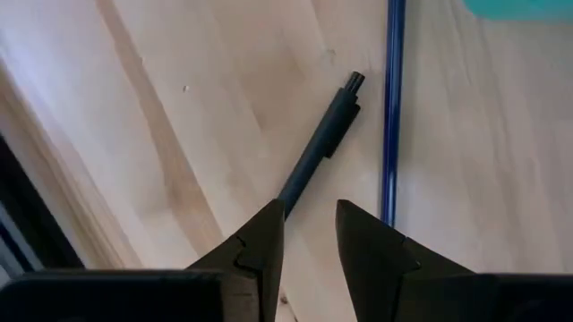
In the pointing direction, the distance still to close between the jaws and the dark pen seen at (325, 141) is 0.038 m.
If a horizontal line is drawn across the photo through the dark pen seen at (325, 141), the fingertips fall below it.
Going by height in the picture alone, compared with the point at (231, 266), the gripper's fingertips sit higher.
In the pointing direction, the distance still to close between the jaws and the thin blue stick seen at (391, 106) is 0.038 m.
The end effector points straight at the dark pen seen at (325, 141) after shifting 0.007 m right and 0.018 m up.
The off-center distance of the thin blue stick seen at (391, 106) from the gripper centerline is 0.037 m right.
